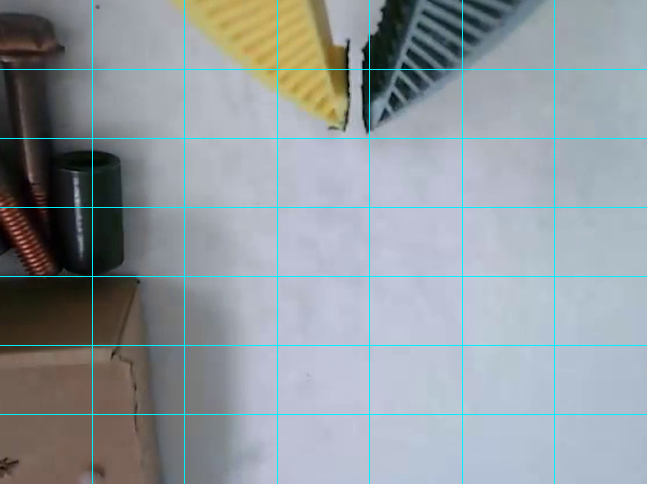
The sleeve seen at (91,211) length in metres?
Best guess, 0.042 m.
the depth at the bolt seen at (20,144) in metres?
About 0.163 m.
